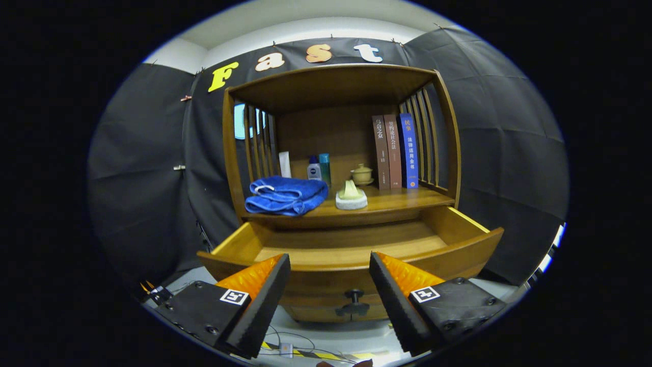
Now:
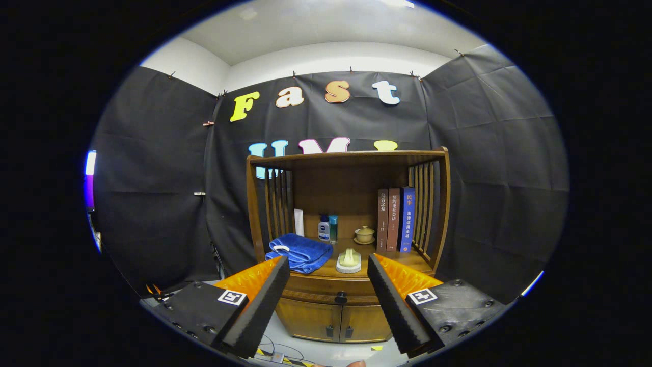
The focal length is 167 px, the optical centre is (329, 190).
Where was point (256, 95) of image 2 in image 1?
[235, 64]
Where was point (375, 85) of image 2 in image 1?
[356, 47]
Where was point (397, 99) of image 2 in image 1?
[380, 58]
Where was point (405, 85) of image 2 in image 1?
[387, 49]
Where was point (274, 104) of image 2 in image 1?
[253, 69]
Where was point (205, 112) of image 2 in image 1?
[183, 89]
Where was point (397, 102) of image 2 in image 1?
[380, 60]
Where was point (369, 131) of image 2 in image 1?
hidden
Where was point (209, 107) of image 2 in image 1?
[187, 84]
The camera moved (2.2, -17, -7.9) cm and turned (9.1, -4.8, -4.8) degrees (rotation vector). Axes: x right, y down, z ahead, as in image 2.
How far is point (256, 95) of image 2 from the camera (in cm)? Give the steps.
In image 1: (235, 64)
Lens distortion: too large to triangulate
Estimated depth: about 118.1 cm
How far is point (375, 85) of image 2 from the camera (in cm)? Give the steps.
In image 1: (356, 47)
Lens distortion: too large to triangulate
Estimated depth: about 108.1 cm
